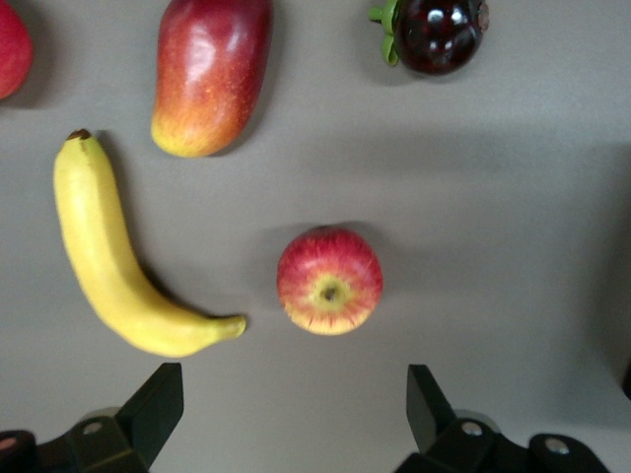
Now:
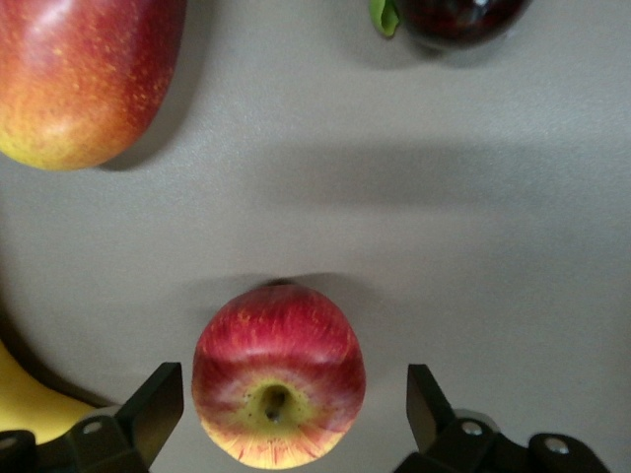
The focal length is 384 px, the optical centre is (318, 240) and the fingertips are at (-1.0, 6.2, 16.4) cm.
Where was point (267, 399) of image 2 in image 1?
[325, 289]
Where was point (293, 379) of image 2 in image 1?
[341, 275]
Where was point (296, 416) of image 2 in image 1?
[342, 299]
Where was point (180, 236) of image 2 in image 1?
[258, 199]
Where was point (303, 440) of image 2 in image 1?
[347, 312]
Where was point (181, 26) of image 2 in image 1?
[266, 66]
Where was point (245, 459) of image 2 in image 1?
[312, 325]
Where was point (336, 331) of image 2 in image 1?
[365, 249]
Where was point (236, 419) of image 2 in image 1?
[307, 301]
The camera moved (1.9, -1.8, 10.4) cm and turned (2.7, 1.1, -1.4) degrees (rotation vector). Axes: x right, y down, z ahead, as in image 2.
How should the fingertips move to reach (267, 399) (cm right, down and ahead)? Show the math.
Match in image 1: (325, 289)
Lens distortion: small
Without the rotation = (325, 289) rotated by (-2.7, -1.1, 1.4) degrees = (316, 308)
Parallax in y = 308 - 399 = -91 px
Pixels from centre = 308 - 240 = 68 px
Depth = (focal length * move down - pixels from centre * move ahead) / parallax = (384 * (-1.8) - 68 * 10.4) / (-91) = (-691.2 - 707.2) / (-91) = -1398.4 / (-91) = 15.4 cm
Right of the camera = (x - centre x) * depth / focal length = (267 - 318) * 15.4 / 384 = -2.0 cm
Down from the camera = (y - centre y) * depth / focal length = (399 - 240) * 15.4 / 384 = 6.4 cm
Offset = (right, down, depth) - fingertips = (-2.0, 6.4, 15.4) - (-1.0, 6.2, 16.4) = (-1.0, 0.2, -1.0) cm
Is that point where the fingertips would close? yes
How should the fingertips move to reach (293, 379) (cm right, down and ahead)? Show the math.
Match in image 1: (341, 275)
Lens distortion: small
Without the rotation = (341, 275) rotated by (-2.7, -1.1, 1.4) degrees = (333, 294)
Parallax in y = 294 - 379 = -85 px
Pixels from centre = 294 - 240 = 54 px
Depth = (focal length * move down - pixels from centre * move ahead) / parallax = (384 * (-1.8) - 54 * 10.4) / (-85) = (-691.2 - 561.6) / (-85) = -1252.8 / (-85) = 14.7 cm
Right of the camera = (x - centre x) * depth / focal length = (293 - 318) * 14.7 / 384 = -1.0 cm
Down from the camera = (y - centre y) * depth / focal length = (379 - 240) * 14.7 / 384 = 5.3 cm
Offset = (right, down, depth) - fingertips = (-1.0, 5.3, 14.7) - (-1.0, 6.2, 16.4) = (0.0, -0.9, -1.7) cm
Is that point where the fingertips would close? maybe
